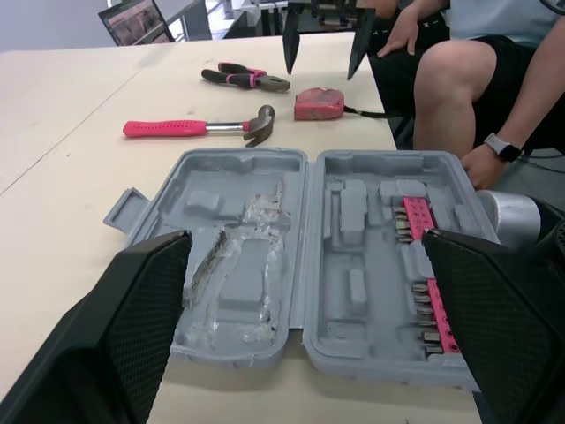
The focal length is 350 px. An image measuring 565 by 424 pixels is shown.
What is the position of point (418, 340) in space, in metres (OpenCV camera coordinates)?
(0.075, 0.069, 0.184)

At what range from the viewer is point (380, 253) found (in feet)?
0.76

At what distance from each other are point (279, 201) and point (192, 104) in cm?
25.9

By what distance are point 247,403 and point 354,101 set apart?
37.5 cm

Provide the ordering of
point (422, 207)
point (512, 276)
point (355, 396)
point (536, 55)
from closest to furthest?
point (512, 276) → point (355, 396) → point (422, 207) → point (536, 55)

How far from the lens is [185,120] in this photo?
40.4 centimetres

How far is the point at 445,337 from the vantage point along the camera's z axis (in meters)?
0.17

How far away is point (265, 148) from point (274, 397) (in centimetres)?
21.3

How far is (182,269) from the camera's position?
3.66 inches

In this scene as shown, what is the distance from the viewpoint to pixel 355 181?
0.917 ft

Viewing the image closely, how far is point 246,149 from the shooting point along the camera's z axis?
1.064 ft

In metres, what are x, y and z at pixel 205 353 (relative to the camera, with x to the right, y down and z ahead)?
(-0.038, 0.073, 0.178)

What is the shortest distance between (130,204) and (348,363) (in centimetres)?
18.9

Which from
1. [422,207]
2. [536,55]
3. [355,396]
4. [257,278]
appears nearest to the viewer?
[355,396]

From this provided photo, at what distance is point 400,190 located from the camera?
0.27m

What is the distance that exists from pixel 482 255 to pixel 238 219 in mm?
207

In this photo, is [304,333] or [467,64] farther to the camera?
[467,64]

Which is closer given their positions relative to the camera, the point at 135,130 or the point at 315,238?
the point at 315,238

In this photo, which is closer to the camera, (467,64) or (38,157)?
(38,157)

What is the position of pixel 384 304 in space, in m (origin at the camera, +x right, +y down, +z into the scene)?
(0.062, 0.054, 0.202)

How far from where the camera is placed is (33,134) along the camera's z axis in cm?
43.2

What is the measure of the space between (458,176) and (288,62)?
26.2 centimetres

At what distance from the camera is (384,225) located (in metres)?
0.25
